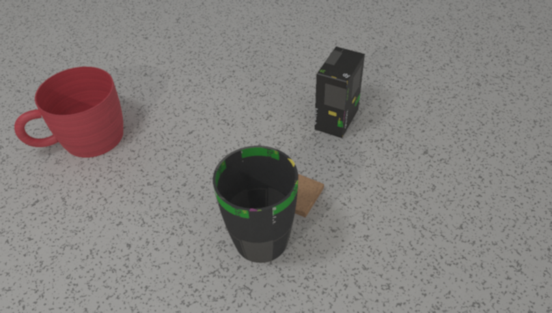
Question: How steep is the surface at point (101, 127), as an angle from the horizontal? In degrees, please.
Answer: 87

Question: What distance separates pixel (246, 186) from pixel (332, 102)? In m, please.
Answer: 0.140

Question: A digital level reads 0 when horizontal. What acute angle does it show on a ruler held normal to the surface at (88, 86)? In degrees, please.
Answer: 3

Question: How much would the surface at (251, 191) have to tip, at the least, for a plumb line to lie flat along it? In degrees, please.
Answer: 7

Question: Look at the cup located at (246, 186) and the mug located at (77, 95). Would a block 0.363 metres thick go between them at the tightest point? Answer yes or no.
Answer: no

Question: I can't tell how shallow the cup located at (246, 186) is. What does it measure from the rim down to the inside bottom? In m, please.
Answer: 0.089

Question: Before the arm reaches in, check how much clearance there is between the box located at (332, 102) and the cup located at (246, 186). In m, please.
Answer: 0.121

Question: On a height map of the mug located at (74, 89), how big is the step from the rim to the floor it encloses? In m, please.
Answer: 0.065

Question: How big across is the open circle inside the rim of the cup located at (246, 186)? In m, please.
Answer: 0.065

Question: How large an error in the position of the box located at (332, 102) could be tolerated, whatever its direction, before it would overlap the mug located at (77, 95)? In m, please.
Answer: 0.212

